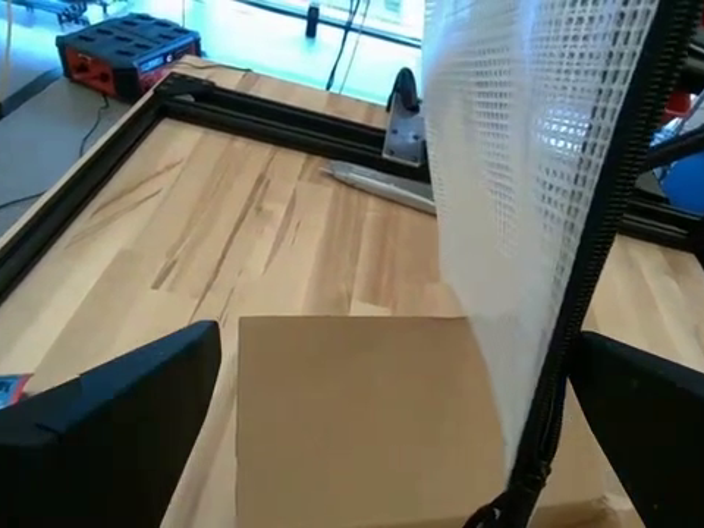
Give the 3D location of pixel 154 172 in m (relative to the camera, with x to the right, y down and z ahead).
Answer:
(-0.212, -0.098, 0.509)

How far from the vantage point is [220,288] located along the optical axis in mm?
421

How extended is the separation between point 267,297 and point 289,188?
0.163 metres

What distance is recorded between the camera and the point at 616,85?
77 mm

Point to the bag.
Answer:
(540, 191)

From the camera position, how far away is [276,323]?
24.1 centimetres

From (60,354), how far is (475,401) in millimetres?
296

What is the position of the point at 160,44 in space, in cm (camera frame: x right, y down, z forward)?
(-83.1, -95.2, 205.5)

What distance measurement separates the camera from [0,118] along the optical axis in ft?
5.603

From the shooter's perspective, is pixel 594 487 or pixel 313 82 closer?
pixel 594 487

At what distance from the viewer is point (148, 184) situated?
49.4cm

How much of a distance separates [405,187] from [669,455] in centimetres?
50.9

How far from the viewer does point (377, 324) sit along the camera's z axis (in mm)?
255

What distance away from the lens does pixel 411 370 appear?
0.831 feet

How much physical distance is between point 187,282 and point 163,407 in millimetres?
355

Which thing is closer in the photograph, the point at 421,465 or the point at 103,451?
the point at 103,451

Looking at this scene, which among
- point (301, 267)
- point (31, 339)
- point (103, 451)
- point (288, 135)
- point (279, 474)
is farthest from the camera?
point (288, 135)

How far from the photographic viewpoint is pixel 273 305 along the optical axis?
0.421m
